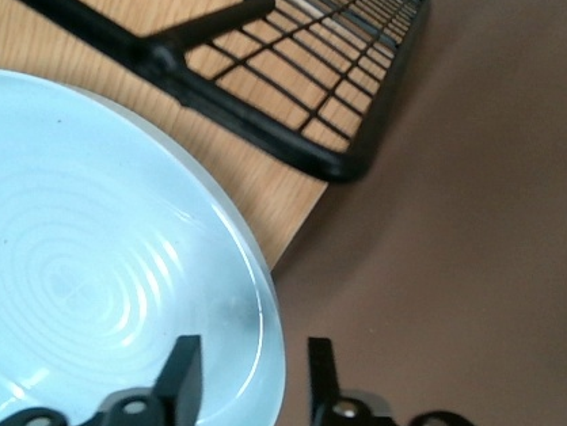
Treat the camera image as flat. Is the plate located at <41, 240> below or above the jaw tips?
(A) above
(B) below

(A)

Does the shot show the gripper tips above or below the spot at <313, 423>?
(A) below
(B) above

(B)

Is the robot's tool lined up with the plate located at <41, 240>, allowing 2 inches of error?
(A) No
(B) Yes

(A)

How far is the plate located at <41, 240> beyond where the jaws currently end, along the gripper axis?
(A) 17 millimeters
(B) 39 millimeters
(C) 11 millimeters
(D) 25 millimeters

(B)

